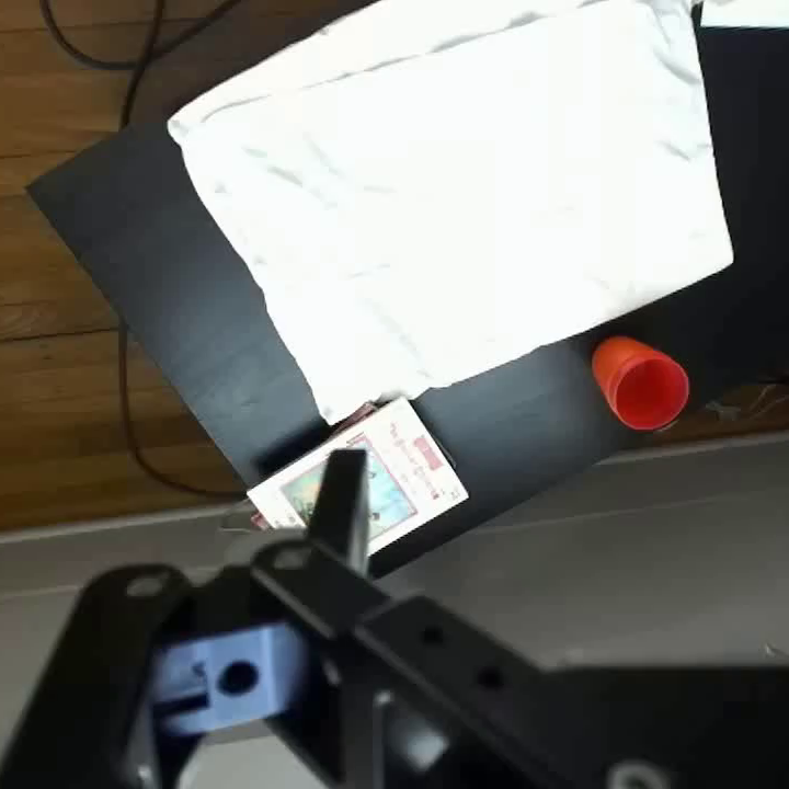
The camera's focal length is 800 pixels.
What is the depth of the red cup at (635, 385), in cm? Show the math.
Actual size: about 10.1 cm
Endpoints: (592, 363), (681, 408)
Size in pixels = sqrt((681 - 592)^2 + (408 - 363)^2) = 100 px
Distance = focal length * actual size / size in pixels = 800 * 10.1 / 100 = 80.8 cm
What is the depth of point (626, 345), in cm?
83.2
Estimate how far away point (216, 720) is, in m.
0.114
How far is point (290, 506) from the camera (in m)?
0.860
